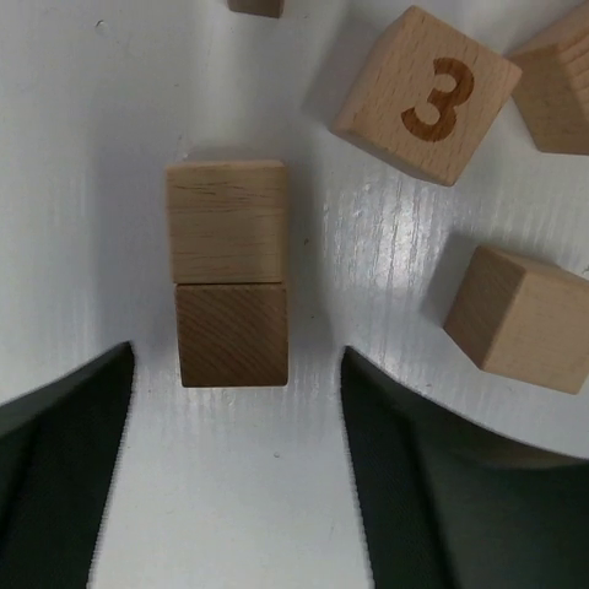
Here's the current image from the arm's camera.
Once the photo is flipped top to bottom, which side of the frame holds the plain cube located at (x=535, y=320), right or left? Right
Copying the photo's arrangement of the plain block located at (x=228, y=223) and the plain cube located at (x=535, y=320) onto a shelf, which side would the plain cube located at (x=535, y=320) occupy, left or right? Right
